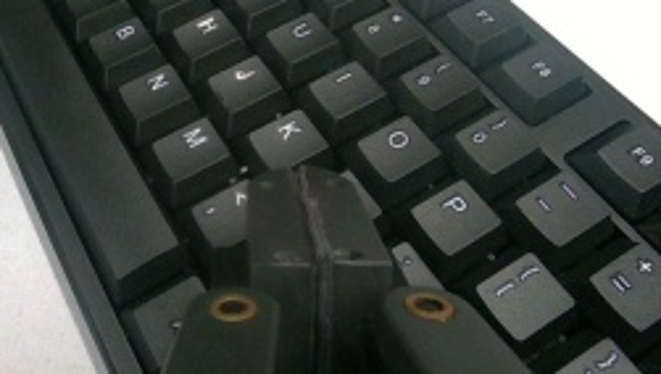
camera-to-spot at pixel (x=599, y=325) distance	11 cm
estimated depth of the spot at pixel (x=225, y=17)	14 cm
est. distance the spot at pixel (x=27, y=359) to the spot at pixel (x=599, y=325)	11 cm
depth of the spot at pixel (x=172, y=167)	12 cm
